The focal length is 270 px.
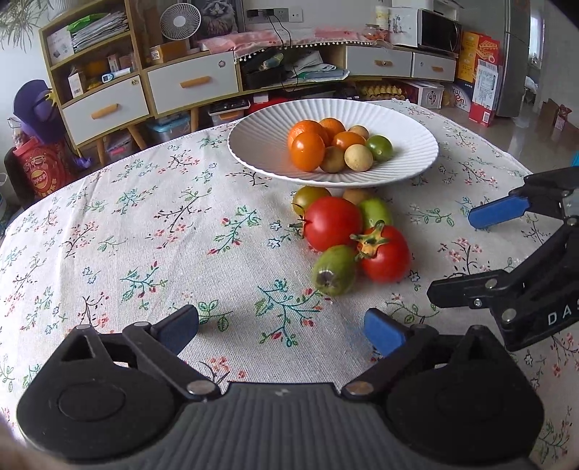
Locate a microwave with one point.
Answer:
[430, 26]

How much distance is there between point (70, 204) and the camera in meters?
0.270

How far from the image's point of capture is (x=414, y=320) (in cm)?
14.7

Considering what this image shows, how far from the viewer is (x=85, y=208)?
10.23 inches

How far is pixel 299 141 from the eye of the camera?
222 mm

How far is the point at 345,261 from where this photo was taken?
0.505ft

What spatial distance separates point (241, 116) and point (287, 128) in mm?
974

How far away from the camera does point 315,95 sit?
3.869 feet

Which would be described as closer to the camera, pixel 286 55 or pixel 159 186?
pixel 159 186

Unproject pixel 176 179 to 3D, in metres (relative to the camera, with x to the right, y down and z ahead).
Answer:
(-0.116, -0.075, 0.276)

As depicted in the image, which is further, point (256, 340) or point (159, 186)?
point (159, 186)

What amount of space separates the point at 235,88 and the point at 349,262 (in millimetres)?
1123

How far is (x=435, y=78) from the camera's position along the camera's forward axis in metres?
1.276

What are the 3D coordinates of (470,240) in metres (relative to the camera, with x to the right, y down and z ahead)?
(0.158, -0.005, 0.184)

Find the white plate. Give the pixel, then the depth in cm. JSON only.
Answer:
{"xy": [260, 144], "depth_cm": 26.5}

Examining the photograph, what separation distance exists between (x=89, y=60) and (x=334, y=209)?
51.69 inches

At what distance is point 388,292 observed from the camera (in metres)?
0.163

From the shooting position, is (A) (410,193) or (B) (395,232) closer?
(B) (395,232)

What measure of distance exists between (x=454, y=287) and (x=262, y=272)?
0.393 feet
